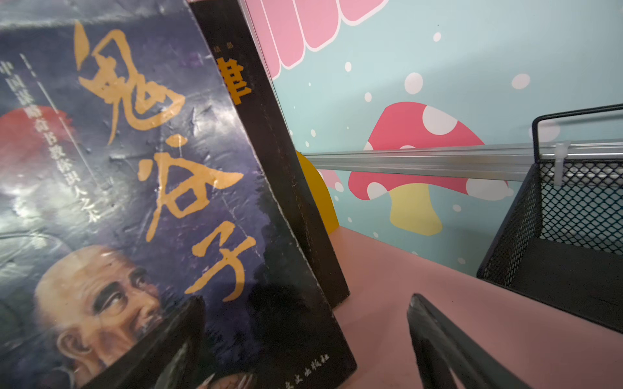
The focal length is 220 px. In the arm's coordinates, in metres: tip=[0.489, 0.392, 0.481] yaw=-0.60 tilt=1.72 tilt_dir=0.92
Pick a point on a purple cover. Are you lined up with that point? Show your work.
Purple cover: at (118, 169)
Spot straight below the gripper: below the picture
Offset right in the picture ≈ -0.058 m
Offset up in the picture ≈ 0.012 m
Picture right, in the arm's axes = (cos(yaw), sin(yaw)) = (cos(-0.60), sin(-0.60)) = (0.825, -0.565)
Picture up, in the arm's axes = (-sin(yaw), cos(yaw)) = (0.565, 0.825)
Move = offset right × picture right + offset up × picture up = -0.058 × (0.825, -0.565) + 0.012 × (0.565, 0.825) = (-0.041, 0.043) m
New position = tip + move = (0.489, 0.392) + (-0.041, 0.043) = (0.448, 0.435) m
Distance to move = √((-0.041)² + 0.043²) = 0.059 m
Lined up (within 0.02 m)? 0.059 ≥ 0.02, so no
